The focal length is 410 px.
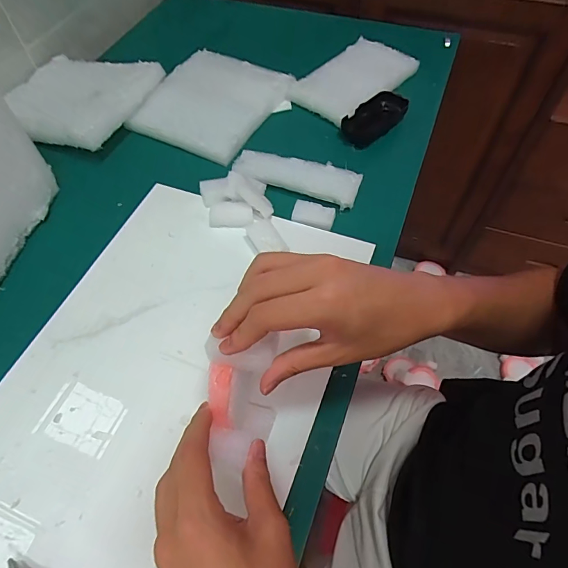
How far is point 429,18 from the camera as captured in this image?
802 millimetres

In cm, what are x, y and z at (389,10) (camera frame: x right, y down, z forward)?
(21.4, -55.8, 82.9)

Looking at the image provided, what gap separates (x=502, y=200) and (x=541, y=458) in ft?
3.131

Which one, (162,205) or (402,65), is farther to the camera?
(402,65)

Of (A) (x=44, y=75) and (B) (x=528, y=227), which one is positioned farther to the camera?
(B) (x=528, y=227)

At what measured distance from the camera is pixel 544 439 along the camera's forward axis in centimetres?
24.6

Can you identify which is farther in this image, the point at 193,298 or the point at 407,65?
the point at 407,65

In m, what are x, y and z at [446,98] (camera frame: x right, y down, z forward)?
(0.331, -0.376, 0.827)

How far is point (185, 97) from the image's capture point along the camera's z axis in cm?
63.3

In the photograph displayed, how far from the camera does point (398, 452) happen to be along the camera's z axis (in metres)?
0.491

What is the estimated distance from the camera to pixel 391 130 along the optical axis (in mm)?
595

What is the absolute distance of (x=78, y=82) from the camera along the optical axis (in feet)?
2.073

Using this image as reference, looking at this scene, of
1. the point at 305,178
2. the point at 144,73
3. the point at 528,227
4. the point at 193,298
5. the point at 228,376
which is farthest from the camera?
the point at 528,227

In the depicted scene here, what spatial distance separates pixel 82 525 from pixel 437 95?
28.21 inches

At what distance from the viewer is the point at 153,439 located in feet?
1.195

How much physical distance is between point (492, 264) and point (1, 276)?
1.253m

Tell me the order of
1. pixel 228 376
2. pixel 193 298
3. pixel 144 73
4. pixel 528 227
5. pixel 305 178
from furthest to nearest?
pixel 528 227, pixel 144 73, pixel 305 178, pixel 193 298, pixel 228 376

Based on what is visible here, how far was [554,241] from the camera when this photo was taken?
1.106 m

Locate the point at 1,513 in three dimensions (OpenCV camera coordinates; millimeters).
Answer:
(-233, 189, 335)

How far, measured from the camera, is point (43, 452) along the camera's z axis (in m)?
0.360

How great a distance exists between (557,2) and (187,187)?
73.1 centimetres

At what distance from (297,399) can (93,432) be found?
0.617 feet

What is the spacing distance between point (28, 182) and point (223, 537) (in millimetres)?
490
